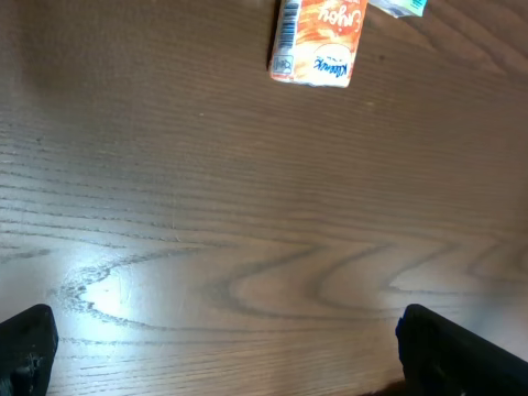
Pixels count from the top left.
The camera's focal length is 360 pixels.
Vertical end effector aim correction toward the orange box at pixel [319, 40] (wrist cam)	up
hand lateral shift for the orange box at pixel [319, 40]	right by 0.061m
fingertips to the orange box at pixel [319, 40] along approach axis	0.175m
